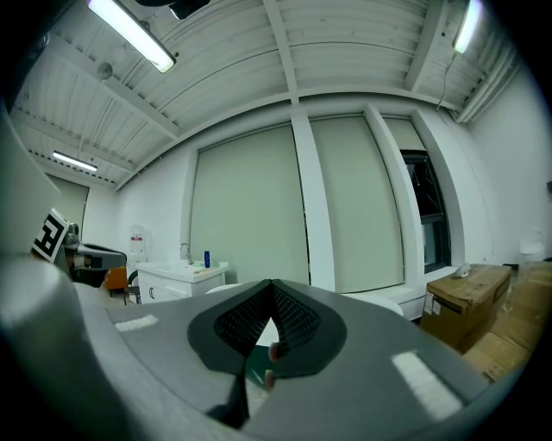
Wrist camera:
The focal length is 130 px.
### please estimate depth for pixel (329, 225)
about 42 inches

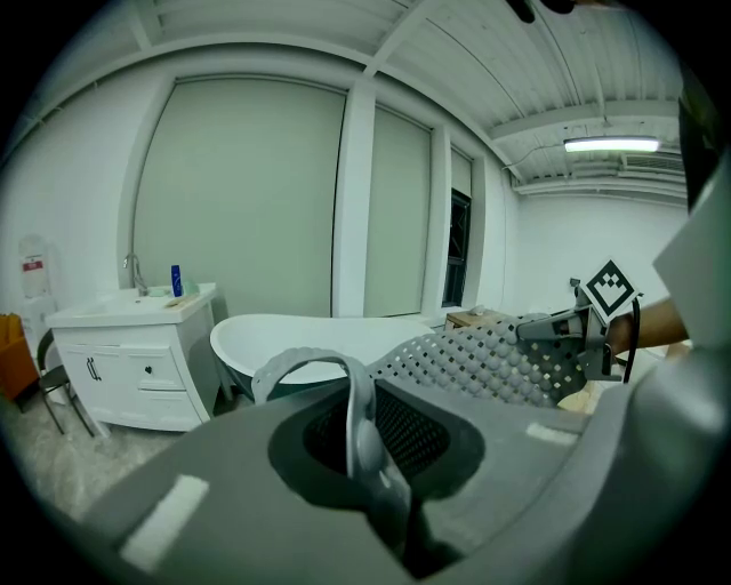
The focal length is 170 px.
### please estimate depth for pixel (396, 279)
about 61 inches

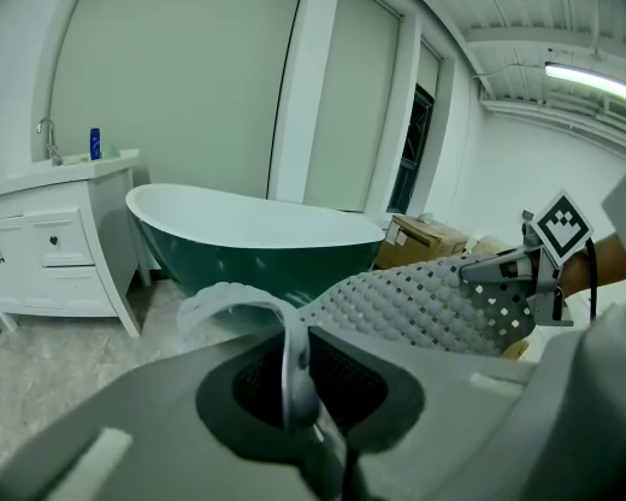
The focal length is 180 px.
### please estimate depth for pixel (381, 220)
about 64 inches

